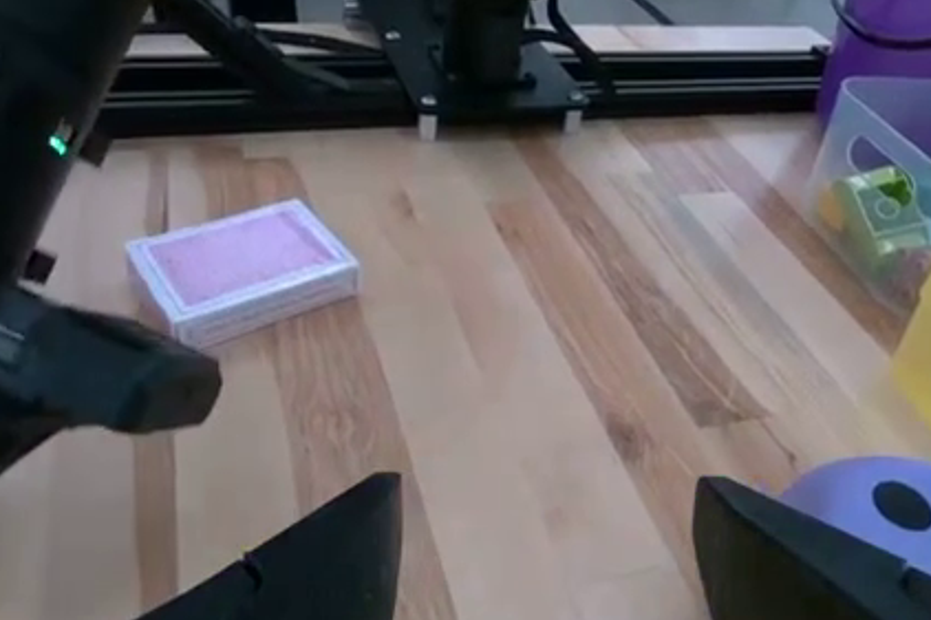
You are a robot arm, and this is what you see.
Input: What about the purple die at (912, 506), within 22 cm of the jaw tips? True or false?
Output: true
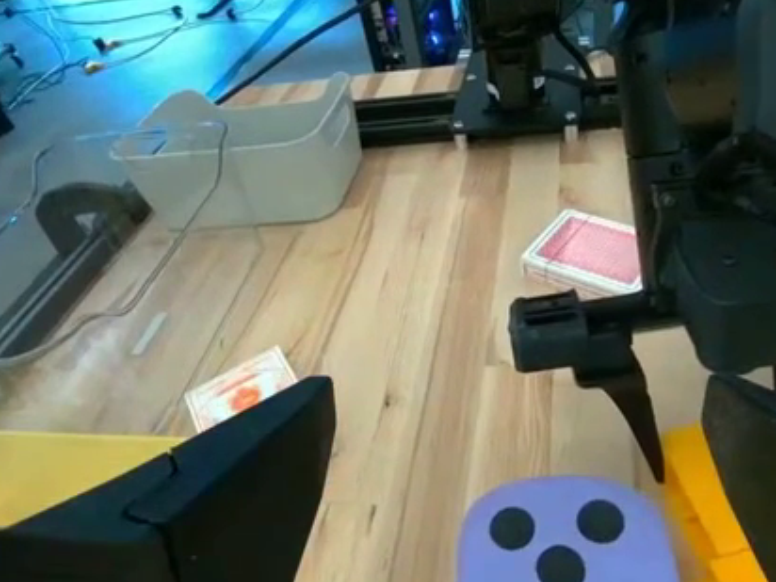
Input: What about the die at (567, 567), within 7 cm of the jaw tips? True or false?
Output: false
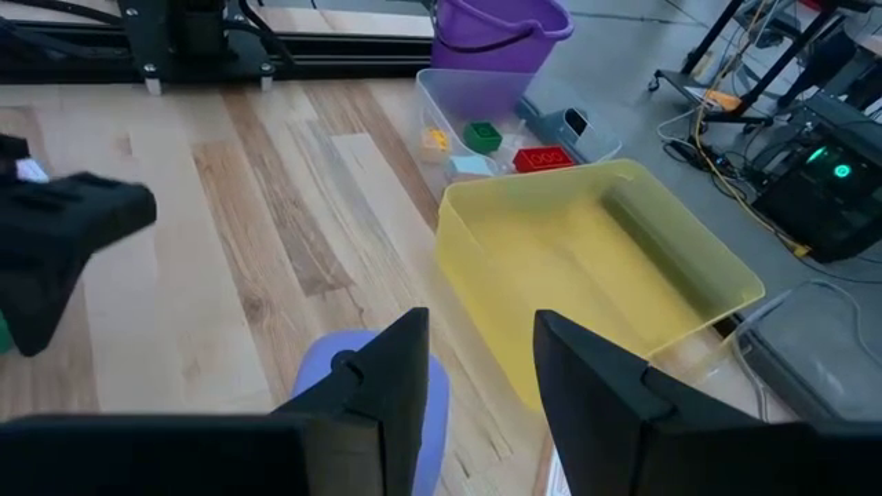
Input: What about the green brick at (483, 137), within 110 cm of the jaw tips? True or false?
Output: true
